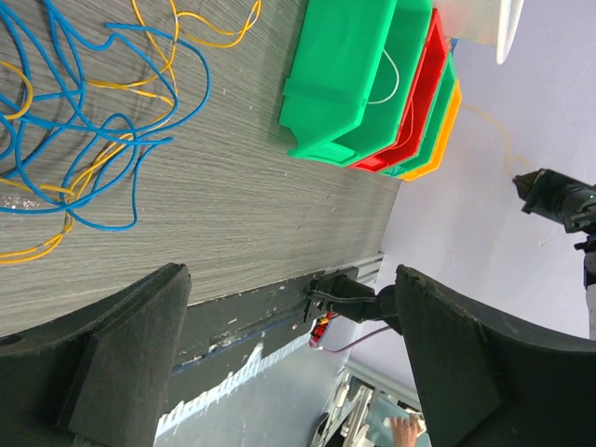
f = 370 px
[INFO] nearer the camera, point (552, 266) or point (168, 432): point (168, 432)
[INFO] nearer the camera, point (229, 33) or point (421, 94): point (229, 33)
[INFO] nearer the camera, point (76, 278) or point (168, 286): point (168, 286)
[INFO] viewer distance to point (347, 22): 291 millimeters
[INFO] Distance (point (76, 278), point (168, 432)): 205 millimeters
